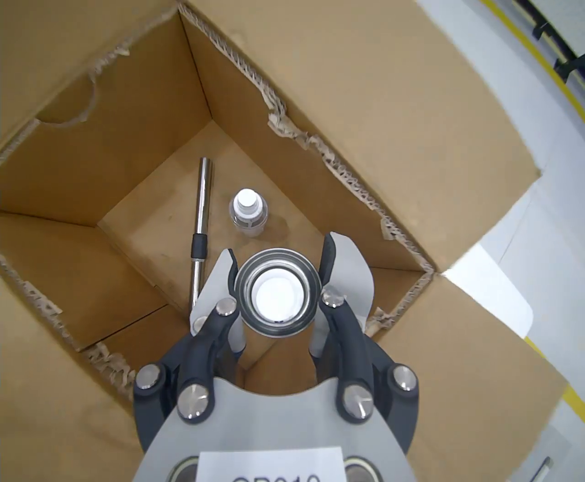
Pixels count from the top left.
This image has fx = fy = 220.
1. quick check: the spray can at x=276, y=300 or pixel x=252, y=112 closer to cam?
spray can at x=276, y=300
